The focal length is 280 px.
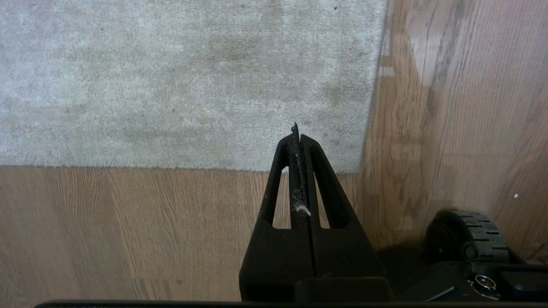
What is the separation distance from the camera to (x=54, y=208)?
0.578m

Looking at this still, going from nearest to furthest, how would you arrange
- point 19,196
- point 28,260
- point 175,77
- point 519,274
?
point 519,274, point 175,77, point 19,196, point 28,260

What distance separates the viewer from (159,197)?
546mm

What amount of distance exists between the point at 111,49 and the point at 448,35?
533mm

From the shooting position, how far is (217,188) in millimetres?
535

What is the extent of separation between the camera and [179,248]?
1.945 ft

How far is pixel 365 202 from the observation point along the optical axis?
21.31 inches

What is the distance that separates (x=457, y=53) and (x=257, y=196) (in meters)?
0.421

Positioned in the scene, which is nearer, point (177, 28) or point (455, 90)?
point (177, 28)

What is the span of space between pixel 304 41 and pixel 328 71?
0.198 feet

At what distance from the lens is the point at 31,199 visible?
1.881ft

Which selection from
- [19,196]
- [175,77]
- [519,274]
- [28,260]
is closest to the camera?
[519,274]

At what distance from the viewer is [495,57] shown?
1.430 ft

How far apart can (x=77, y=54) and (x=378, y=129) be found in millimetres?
519

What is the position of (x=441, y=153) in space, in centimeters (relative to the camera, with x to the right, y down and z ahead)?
(30.7, -1.3, 49.9)

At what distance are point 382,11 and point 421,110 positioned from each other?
0.175 meters

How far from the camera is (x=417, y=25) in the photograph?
1.385 ft

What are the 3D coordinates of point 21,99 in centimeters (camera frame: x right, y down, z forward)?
(-44.1, -10.9, 47.9)

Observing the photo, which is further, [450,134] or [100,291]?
[100,291]

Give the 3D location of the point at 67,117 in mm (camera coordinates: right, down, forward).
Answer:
(-366, -78, 486)

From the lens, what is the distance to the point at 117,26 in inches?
16.69

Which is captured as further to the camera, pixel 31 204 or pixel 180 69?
pixel 31 204

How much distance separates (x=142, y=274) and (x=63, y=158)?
303 mm
